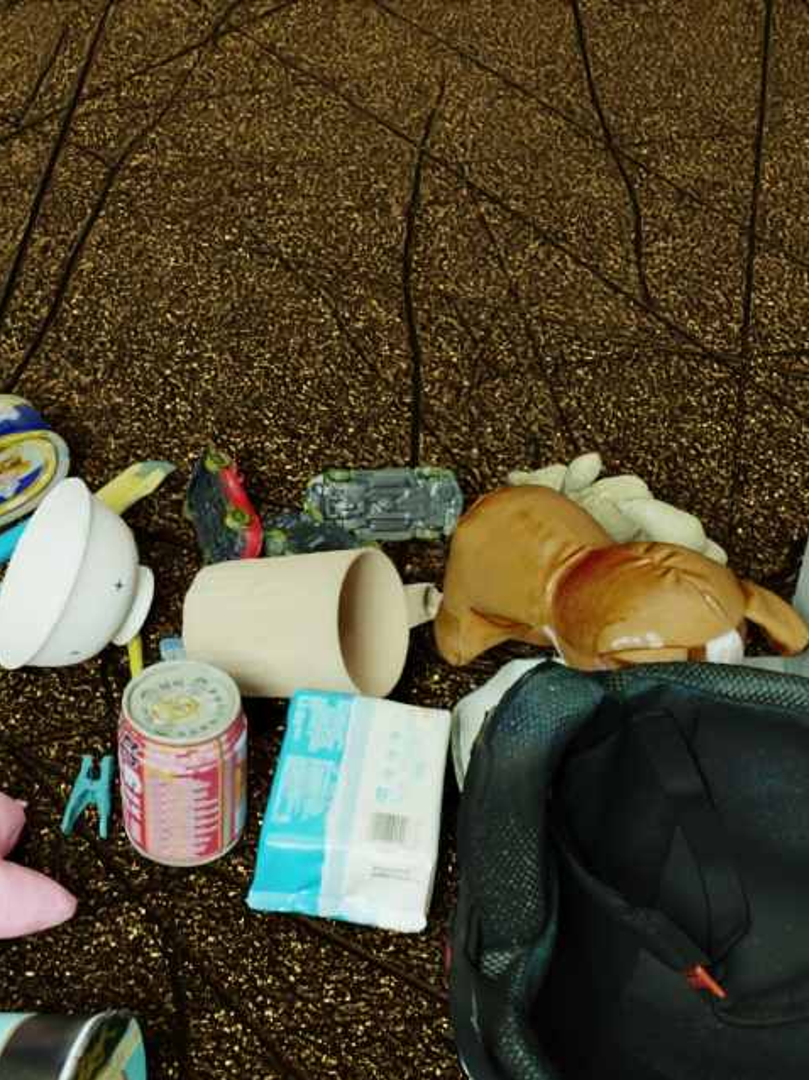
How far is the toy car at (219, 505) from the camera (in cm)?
100.6
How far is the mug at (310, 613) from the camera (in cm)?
89.7
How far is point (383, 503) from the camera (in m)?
1.012
